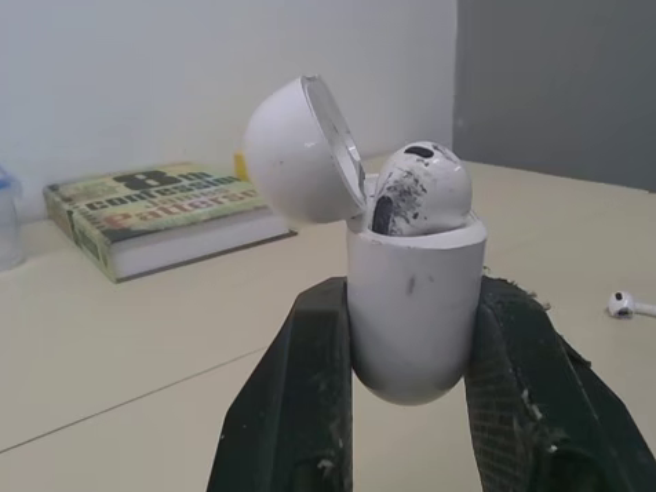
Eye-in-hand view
Tell me how far into the scene point (178,290) sits, measured from the camera. No need to be exact.

0.40m.

Tell me how far into the scene point (186,259) sits, measured from the camera. No need to be exact.

0.45m.

Tell me how far into the scene the white earbud case seen at (415,309) sits, measured from the camera. No need to be exact.

0.07m.

Tell me how far into the scene point (454,161) sits, measured from the camera. No need to be exact.

0.08m.

